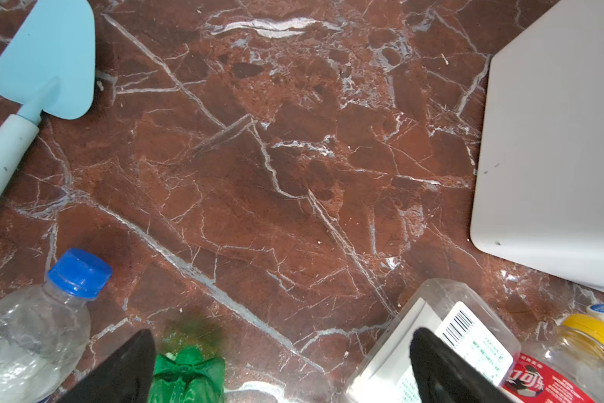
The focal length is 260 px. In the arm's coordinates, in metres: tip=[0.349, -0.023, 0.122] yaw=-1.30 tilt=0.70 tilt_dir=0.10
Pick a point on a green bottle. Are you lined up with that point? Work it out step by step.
Green bottle: pixel (186, 393)
Spot straight below the gripper: (260, 300)
Gap right in the image ~ -0.044 m
Gap up in the image ~ -0.040 m
Image right, in the arm's axes = (cos(yaw), sin(yaw)) = (cos(-1.30), sin(-1.30)) = (0.267, -0.964)
Image up, in the arm's axes = (-sin(yaw), cos(yaw)) = (0.964, 0.267)
Move = gap right * image right + gap up * image up = -0.044 * (0.267, -0.964) + (-0.040) * (0.964, 0.267) = (-0.050, 0.032) m
New position = tip + move = (0.349, -0.023) + (-0.050, 0.032) = (0.299, 0.009) m
Distance to move = sqrt((-0.050)**2 + 0.032**2) = 0.059 m
Lined up (within 0.02 m)? 0.059 >= 0.02, so no
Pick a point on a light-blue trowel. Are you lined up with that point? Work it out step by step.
Light-blue trowel: pixel (44, 65)
Spot straight below the gripper: (260, 300)
Gap right in the image ~ -0.168 m
Gap up in the image ~ 0.164 m
Image right, in the arm's axes = (cos(yaw), sin(yaw)) = (cos(-1.30), sin(-1.30)) = (0.267, -0.964)
Image up, in the arm's axes = (-sin(yaw), cos(yaw)) = (0.964, 0.267)
Move = gap right * image right + gap up * image up = -0.168 * (0.267, -0.964) + 0.164 * (0.964, 0.267) = (0.113, 0.206) m
New position = tip + move = (0.349, -0.023) + (0.113, 0.206) = (0.462, 0.183) m
Distance to move = sqrt(0.113**2 + 0.206**2) = 0.235 m
Lined up (within 0.02 m)? 0.235 >= 0.02, so no
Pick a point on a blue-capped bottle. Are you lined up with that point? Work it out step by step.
Blue-capped bottle: pixel (6, 362)
Spot straight below the gripper: (260, 300)
Gap right in the image ~ -0.135 m
Gap up in the image ~ -0.020 m
Image right, in the arm's axes = (cos(yaw), sin(yaw)) = (cos(-1.30), sin(-1.30)) = (0.267, -0.964)
Image up, in the arm's axes = (-sin(yaw), cos(yaw)) = (0.964, 0.267)
Move = gap right * image right + gap up * image up = -0.135 * (0.267, -0.964) + (-0.020) * (0.964, 0.267) = (-0.055, 0.125) m
New position = tip + move = (0.349, -0.023) + (-0.055, 0.125) = (0.294, 0.102) m
Distance to move = sqrt((-0.055)**2 + 0.125**2) = 0.137 m
Lined up (within 0.02 m)? 0.137 >= 0.02, so no
